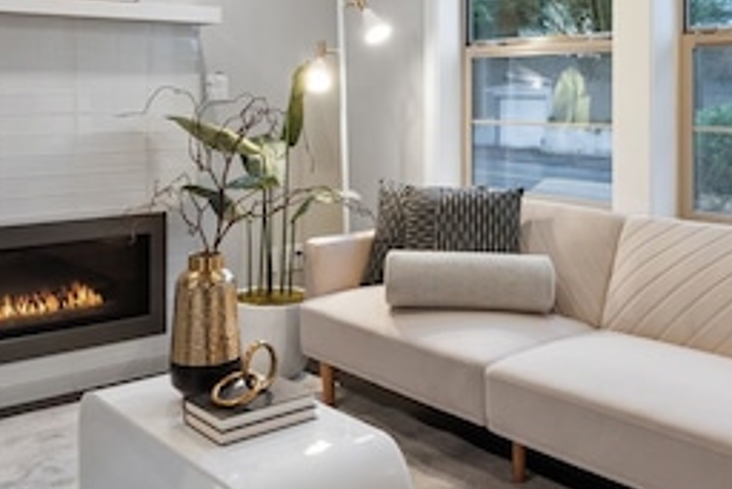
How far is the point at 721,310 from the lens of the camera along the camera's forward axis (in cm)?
280

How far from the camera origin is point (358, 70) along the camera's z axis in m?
4.49

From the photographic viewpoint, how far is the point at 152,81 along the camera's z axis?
3.78 m

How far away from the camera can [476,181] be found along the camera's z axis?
423 centimetres

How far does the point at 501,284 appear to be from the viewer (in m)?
3.16

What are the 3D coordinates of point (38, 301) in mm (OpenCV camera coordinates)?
(-1393, 225, 3678)

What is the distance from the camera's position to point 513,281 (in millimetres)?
3152

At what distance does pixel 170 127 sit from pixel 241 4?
0.79m

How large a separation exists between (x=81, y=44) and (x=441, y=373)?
203cm

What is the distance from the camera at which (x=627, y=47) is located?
3304 millimetres

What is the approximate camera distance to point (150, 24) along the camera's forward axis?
12.2 feet

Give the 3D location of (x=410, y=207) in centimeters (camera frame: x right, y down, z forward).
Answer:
(18, -17, 349)

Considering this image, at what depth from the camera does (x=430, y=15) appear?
13.3 ft

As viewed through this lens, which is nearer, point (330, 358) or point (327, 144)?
point (330, 358)

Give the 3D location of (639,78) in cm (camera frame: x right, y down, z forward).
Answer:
(106, -65, 328)

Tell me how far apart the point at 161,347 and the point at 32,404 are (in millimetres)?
593

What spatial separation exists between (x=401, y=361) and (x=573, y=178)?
127cm

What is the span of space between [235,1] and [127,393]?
2397mm

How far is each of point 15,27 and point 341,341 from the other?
1.81 m

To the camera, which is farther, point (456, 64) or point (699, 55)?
point (456, 64)
